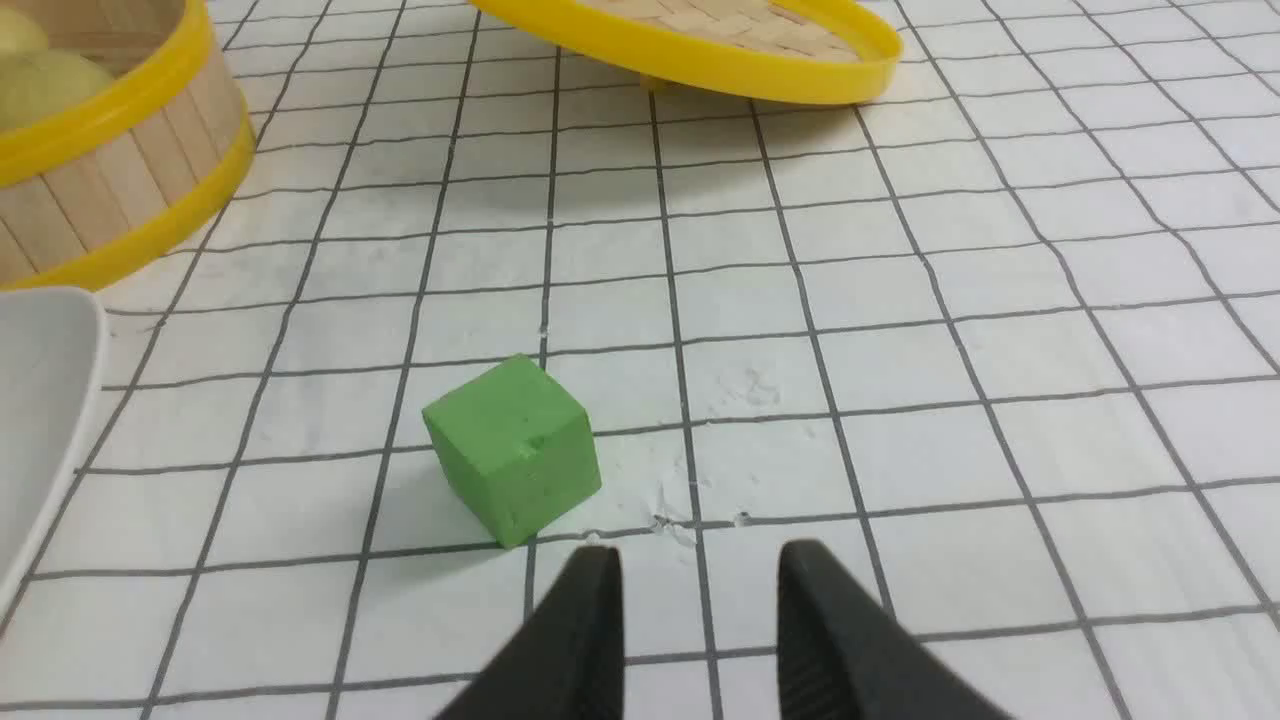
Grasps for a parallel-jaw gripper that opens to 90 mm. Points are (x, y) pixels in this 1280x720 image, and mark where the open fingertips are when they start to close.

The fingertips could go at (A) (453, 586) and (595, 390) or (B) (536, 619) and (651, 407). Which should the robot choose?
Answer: A

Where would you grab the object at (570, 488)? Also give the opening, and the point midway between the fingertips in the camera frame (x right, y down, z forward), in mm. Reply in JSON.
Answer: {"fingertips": [[436, 528], [595, 425]], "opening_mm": 57, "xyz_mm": [-41, 29, 269]}

